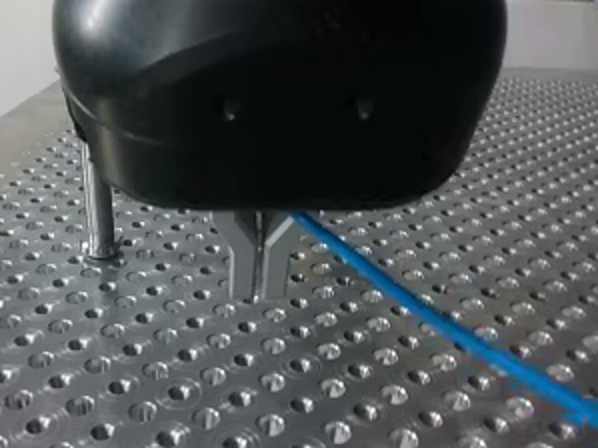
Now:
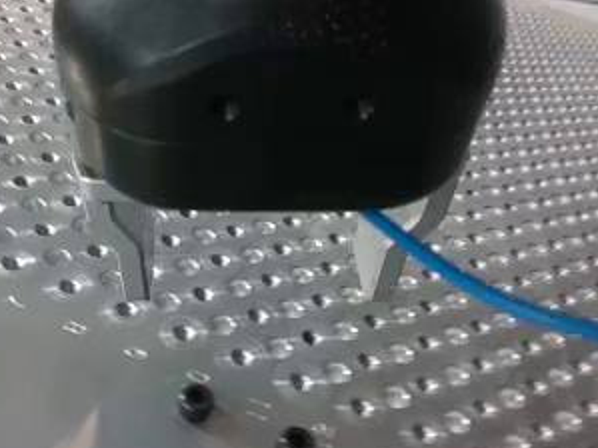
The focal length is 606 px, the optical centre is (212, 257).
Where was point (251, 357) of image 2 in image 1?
out of view
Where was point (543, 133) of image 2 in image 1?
[597, 197]
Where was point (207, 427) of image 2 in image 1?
out of view
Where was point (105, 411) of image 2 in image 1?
out of view
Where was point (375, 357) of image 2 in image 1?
out of view
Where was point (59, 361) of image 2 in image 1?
out of view
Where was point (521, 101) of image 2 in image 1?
[551, 168]
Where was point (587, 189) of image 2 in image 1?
out of view
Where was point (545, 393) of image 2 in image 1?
out of view
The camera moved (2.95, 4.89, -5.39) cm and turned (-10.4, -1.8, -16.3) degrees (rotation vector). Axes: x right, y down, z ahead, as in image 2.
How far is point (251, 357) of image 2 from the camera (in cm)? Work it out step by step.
Same point in image 1: out of view, so can't triangulate
Depth ≈ 19.2 cm
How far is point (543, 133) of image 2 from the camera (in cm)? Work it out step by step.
Same point in image 1: (597, 197)
Lens distortion: small
Without the rotation = (597, 197) rotated by (10.4, 1.8, 16.3) degrees = (649, 202)
Shift in x = 649 − 543 = 106 px
Pixels from centre = 649 − 212 = 437 px
Depth = (focal length × move right − pixels from centre × move ahead) / shift = (606 × 2.95 − 437 × (-5.39)) / 106 = (1787.7 − (-2355.43)) / 106 = 4143.13 / 106 = 39.1 cm
